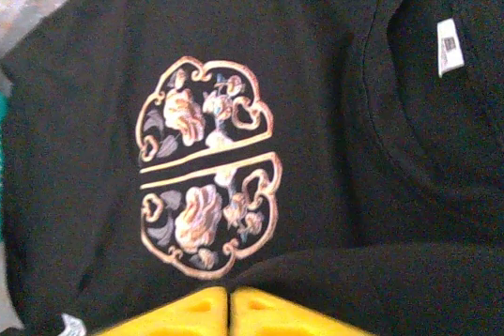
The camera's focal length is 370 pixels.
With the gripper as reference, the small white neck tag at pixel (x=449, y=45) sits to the right.
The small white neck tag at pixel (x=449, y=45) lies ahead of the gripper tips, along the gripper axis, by 9.7 centimetres.
